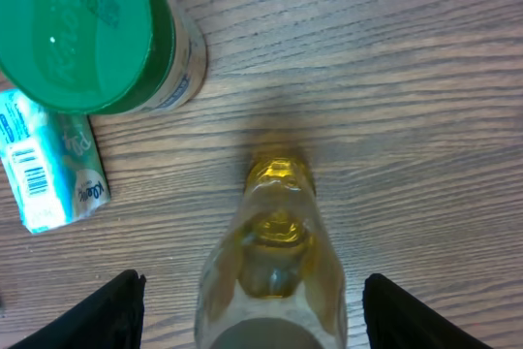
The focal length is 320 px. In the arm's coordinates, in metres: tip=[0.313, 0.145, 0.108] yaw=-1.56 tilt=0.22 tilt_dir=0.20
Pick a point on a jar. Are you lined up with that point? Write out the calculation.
Jar: pixel (98, 56)
Where the gripper would land: (271, 189)
Offset right in the picture ≈ -0.063 m
Offset up in the picture ≈ 0.072 m
Picture right, in the arm's axes = (cos(yaw), sin(yaw)) = (cos(-1.56), sin(-1.56)) = (0.011, -1.000)
Picture up, in the arm's axes = (-sin(yaw), cos(yaw)) = (1.000, 0.011)
Move = offset right · picture right + offset up · picture up = -0.063 · (0.011, -1.000) + 0.072 · (1.000, 0.011) = (0.071, 0.064) m
Goal = tip + move = (0.313, 0.145) + (0.071, 0.064) = (0.384, 0.209) m
Distance to move = √(0.071² + 0.064²) = 0.096 m
Lined up (within 0.02 m)? 0.096 ≥ 0.02, so no
